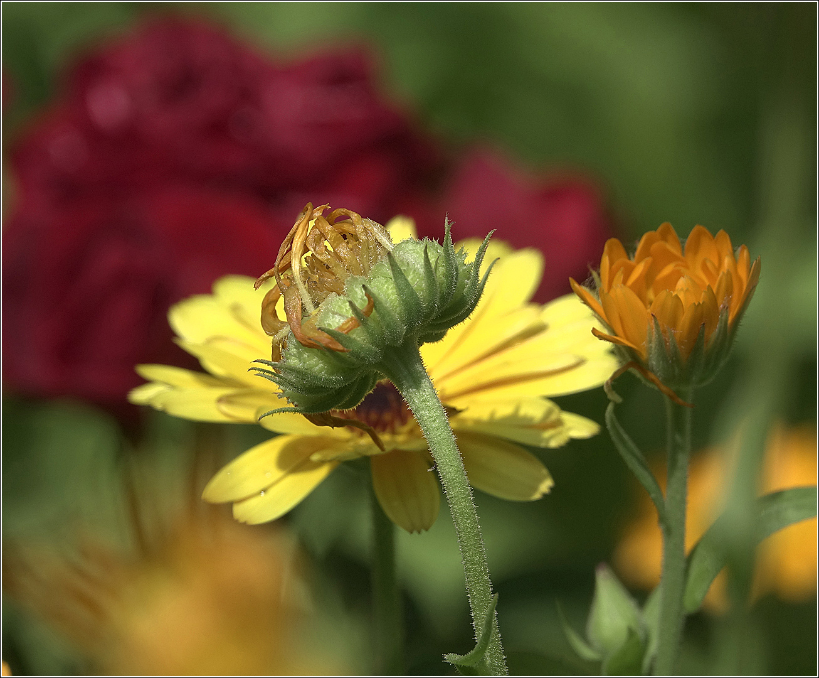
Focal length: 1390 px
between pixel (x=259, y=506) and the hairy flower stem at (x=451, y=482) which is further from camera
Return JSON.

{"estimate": "pixel (x=259, y=506)"}

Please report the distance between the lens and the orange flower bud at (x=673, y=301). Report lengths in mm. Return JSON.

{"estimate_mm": 171}

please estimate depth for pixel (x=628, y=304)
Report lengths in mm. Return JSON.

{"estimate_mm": 170}

